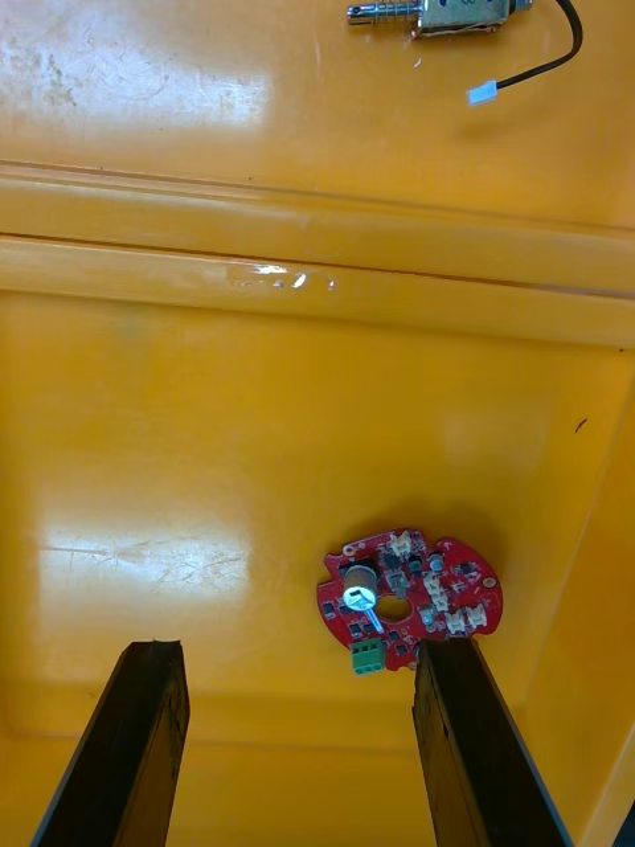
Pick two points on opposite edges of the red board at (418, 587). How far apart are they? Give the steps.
True size ≈ 8.9 cm
Edge pixels: (328, 628), (484, 559)
Size in pixels = sqrt((484 - 328)^2 + (628 - 559)^2) = 171 px
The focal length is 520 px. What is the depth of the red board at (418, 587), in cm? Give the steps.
Distance = focal length * true size / size in pixels = 520 * 8.9 / 171 = 27.1 cm
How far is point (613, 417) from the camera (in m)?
0.237
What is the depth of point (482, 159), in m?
0.197
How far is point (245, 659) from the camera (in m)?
0.284
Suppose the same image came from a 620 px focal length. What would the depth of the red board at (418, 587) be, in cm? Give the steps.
Distance = focal length * true size / size in pixels = 620 * 8.9 / 171 = 32.3 cm
